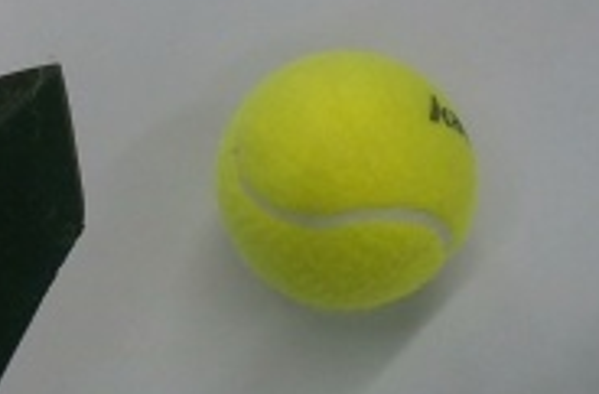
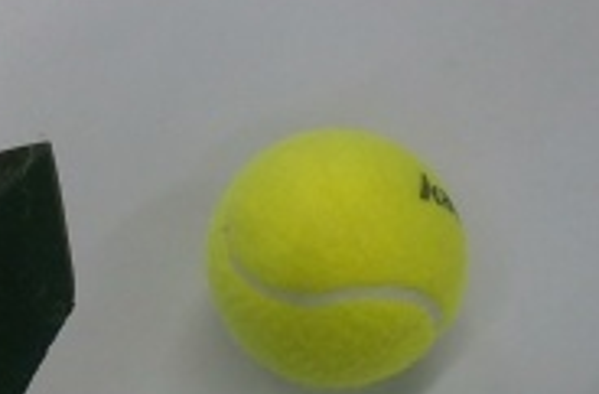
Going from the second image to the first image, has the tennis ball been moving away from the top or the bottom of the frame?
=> the bottom
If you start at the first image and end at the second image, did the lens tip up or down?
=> up
